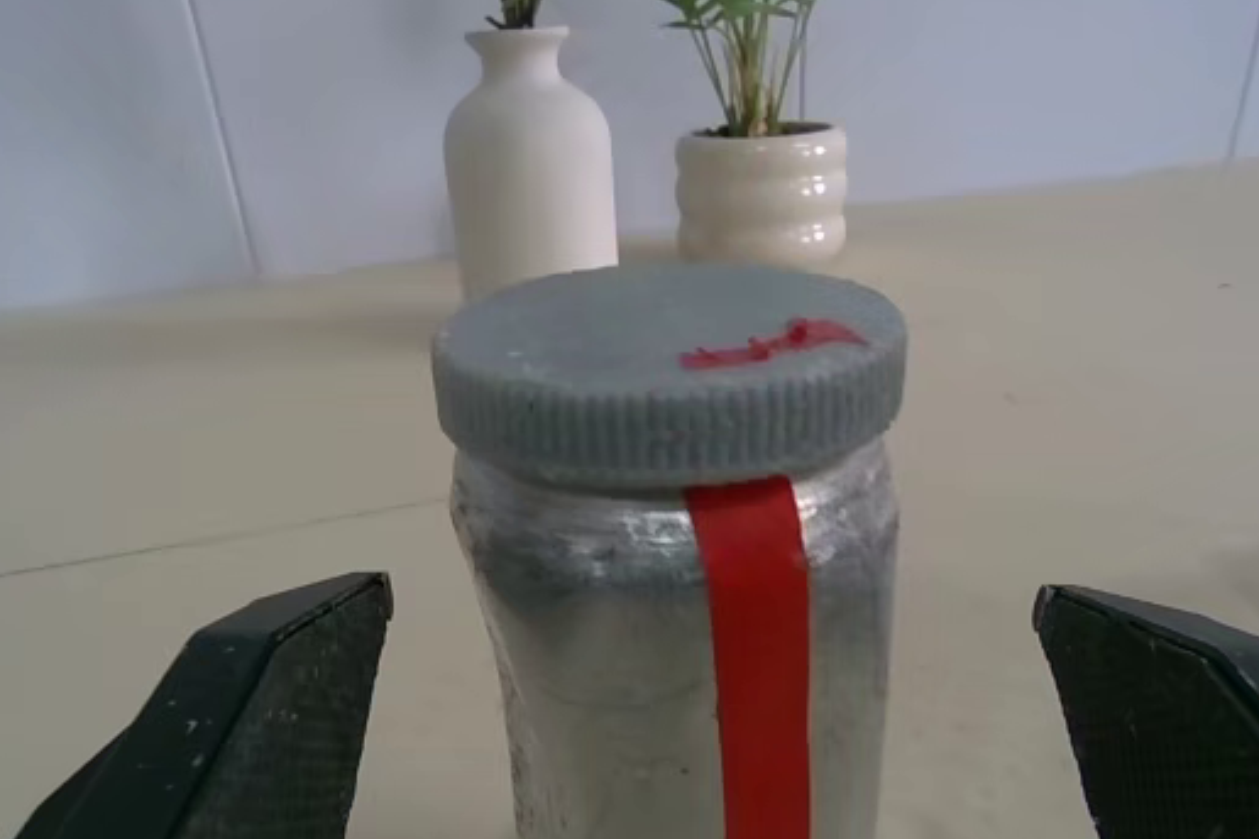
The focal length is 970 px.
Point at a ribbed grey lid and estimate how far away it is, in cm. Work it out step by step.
Pixel: (592, 377)
Endpoints: (436, 386), (903, 364)
Size in the image = √((903 − 436)² + (386 − 364)²) = 468 px
Real size ≈ 4.5 cm
Distance = focal length × real size ÷ size in the image = 970 × 4.5 ÷ 468 = 9.3 cm
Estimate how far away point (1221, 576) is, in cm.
24.5
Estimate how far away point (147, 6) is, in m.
0.590
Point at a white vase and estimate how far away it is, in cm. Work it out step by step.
Pixel: (529, 143)
Endpoints: (445, 168), (610, 147)
Size in the image = √((610 − 445)² + (168 − 147)²) = 166 px
Real size ≈ 7.5 cm
Distance = focal length × real size ÷ size in the image = 970 × 7.5 ÷ 166 = 43.8 cm
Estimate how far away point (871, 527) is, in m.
0.095
